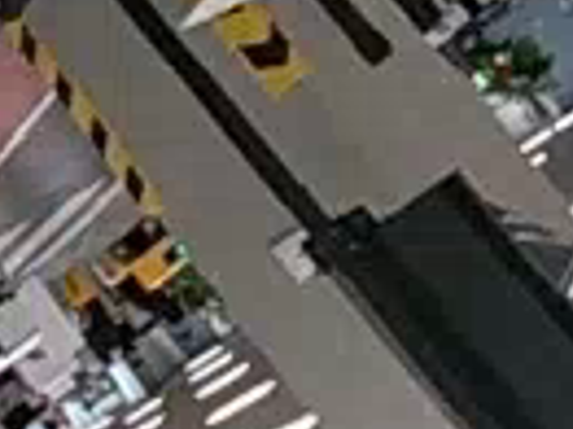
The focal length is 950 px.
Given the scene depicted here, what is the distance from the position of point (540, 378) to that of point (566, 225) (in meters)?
1.30

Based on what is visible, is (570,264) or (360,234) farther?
(570,264)

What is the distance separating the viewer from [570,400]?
72.17 inches

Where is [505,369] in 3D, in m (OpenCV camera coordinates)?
(0.367, 0.272, 1.842)

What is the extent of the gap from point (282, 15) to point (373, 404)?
3.708ft

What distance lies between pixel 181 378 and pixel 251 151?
10.13m

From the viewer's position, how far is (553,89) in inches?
518.92

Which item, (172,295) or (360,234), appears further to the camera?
(172,295)

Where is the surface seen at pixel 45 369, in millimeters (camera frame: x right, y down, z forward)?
(-2312, 1517, 9014)

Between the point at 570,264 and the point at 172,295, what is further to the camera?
the point at 172,295

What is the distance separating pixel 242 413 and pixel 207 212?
22.319 ft

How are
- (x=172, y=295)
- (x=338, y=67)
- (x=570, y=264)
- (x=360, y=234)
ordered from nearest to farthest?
1. (x=360, y=234)
2. (x=570, y=264)
3. (x=338, y=67)
4. (x=172, y=295)

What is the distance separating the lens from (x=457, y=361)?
184.6cm

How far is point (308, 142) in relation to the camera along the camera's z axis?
2.66 m

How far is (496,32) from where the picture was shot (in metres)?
13.09

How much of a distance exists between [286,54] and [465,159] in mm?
650

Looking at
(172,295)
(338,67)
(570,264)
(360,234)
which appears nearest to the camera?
(360,234)

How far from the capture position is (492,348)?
1.84 meters

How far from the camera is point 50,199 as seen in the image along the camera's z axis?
21.118 ft

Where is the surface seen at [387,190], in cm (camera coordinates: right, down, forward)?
(24.5, -6.6, 264.6)

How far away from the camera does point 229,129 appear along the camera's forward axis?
1.80 m

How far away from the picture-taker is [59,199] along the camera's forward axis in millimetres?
6598

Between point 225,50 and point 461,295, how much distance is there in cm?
112.5
